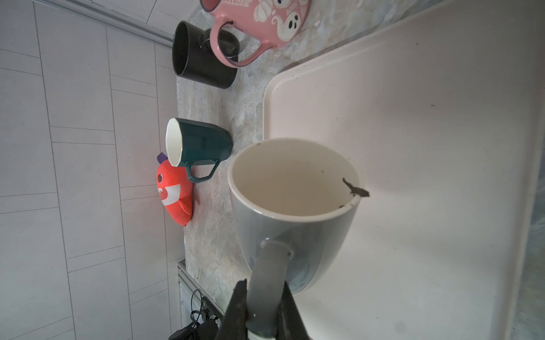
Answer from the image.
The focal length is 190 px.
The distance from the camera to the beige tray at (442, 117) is 17.0 cm.
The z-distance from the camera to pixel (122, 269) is 62.0 cm.
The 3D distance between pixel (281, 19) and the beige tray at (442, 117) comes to 20.7 cm.
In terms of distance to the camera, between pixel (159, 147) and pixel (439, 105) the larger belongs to pixel (159, 147).
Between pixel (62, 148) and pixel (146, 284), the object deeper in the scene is pixel (146, 284).
